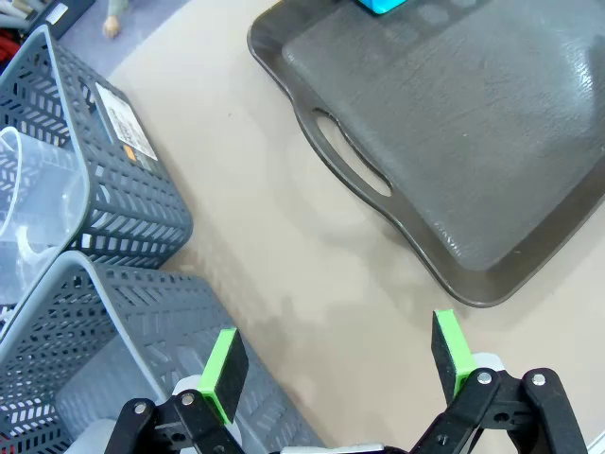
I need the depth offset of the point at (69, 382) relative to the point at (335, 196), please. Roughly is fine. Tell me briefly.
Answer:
About 4 cm.
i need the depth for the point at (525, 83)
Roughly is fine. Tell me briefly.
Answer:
It's roughly 22 cm from the lens.
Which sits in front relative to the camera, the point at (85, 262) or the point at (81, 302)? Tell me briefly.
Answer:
Closer: the point at (85, 262)
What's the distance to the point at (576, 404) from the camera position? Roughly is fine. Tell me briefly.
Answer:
It's about 19 cm away.
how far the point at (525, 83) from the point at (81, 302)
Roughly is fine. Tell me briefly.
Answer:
I get 37 cm.
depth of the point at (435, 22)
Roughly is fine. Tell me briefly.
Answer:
Close to 24 cm.
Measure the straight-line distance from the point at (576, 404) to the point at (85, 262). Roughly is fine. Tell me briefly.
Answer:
roughly 36 cm
